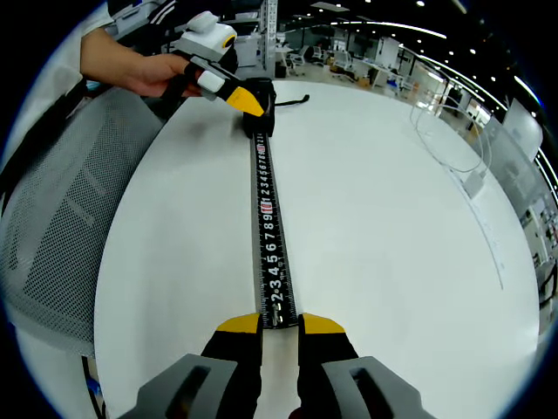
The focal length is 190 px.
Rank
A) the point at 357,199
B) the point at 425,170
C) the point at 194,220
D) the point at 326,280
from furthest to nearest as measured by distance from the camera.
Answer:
the point at 425,170 → the point at 357,199 → the point at 194,220 → the point at 326,280

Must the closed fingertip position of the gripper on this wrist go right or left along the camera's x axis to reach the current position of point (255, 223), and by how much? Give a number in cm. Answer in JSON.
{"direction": "left", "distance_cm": 2.7}

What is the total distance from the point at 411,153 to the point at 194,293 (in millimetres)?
385

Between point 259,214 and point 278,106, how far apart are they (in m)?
0.29

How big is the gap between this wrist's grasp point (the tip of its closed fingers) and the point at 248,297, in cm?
3.1

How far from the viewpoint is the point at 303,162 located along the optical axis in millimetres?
224

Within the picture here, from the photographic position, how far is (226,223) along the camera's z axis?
169mm

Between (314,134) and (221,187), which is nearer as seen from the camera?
(221,187)

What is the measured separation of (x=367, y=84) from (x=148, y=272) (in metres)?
5.05

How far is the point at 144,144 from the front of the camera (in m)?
0.26

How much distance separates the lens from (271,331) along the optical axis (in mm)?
118

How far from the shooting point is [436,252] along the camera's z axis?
157mm

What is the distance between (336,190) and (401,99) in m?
4.70

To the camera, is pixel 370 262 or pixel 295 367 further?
pixel 370 262

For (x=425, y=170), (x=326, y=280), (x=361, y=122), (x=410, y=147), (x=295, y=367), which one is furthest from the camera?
(x=361, y=122)

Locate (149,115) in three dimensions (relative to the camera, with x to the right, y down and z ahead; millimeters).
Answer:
(-281, -226, 270)

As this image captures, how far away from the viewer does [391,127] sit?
31.7 cm

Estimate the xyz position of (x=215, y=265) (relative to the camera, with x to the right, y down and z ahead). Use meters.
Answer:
(-0.055, 0.037, 0.145)

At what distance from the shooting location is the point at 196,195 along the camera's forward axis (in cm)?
18.8

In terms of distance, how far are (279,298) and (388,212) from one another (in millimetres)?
152

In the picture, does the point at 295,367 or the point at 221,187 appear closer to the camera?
the point at 295,367

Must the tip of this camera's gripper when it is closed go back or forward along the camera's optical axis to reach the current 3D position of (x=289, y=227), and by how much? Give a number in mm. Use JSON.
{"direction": "forward", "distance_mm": 44}

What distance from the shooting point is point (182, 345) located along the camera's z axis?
105 millimetres

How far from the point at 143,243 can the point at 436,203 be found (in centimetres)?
37.4

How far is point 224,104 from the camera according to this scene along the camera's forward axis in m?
0.35

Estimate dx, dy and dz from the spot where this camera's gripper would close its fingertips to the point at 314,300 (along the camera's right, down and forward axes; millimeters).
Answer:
(22, 0, 8)

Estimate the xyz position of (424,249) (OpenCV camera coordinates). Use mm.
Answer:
(159, 30, 159)
